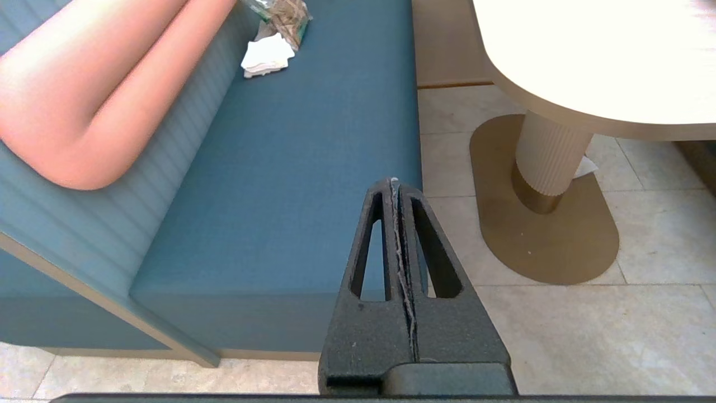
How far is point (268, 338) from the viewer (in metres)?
0.76

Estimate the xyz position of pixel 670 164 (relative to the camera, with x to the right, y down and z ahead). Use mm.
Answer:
(1039, -142, 1200)

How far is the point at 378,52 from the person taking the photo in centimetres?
97.1

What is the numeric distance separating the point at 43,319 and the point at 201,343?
12.02 inches

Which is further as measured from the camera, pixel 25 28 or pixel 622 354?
pixel 622 354

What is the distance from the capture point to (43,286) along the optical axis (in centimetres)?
62.7

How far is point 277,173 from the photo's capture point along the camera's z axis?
0.73 metres

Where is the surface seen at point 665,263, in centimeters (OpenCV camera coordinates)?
(84.8, 15.5, 99.5)

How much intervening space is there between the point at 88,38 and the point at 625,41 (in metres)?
0.70

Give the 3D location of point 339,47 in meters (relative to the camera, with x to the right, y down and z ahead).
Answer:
(-0.050, -0.446, 1.019)

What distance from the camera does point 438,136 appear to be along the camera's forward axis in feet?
4.67

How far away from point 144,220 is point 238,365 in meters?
0.48

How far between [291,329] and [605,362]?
0.75m

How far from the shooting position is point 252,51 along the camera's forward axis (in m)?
1.02

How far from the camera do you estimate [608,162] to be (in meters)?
1.24

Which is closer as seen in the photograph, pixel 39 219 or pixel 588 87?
pixel 588 87

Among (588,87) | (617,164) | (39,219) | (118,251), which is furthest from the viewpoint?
(617,164)

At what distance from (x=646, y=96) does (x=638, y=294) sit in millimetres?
826

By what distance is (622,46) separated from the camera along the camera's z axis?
16.13 inches

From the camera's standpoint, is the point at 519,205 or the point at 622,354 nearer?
the point at 622,354

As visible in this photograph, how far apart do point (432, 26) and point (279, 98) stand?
0.83 m

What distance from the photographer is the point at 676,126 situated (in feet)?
1.08

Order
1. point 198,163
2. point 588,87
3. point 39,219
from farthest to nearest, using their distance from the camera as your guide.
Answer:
point 198,163 → point 39,219 → point 588,87
